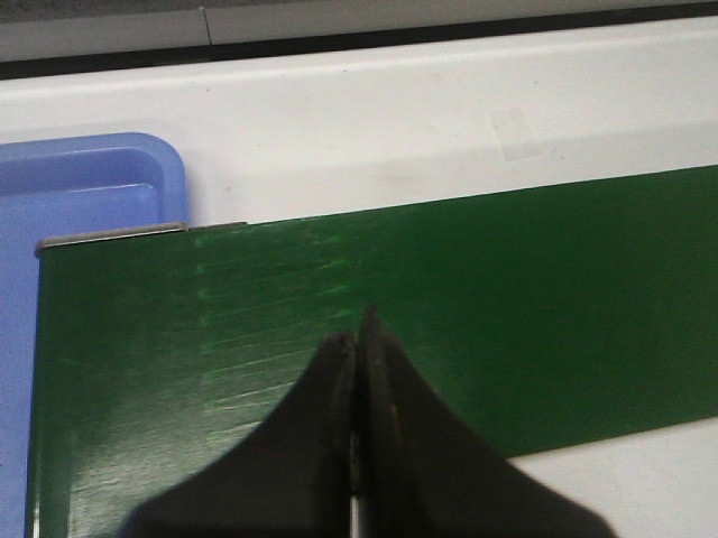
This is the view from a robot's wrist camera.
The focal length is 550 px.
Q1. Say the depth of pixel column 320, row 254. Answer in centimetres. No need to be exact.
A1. 31 centimetres.

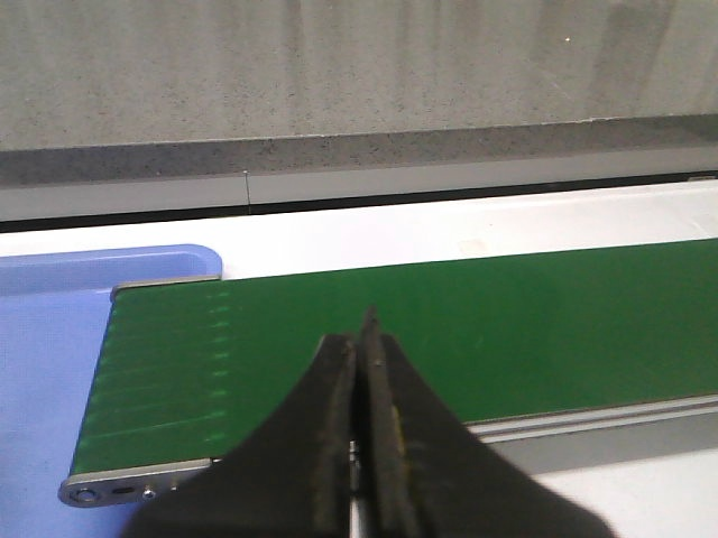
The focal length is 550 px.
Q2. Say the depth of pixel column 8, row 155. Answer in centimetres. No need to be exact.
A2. 51 centimetres.

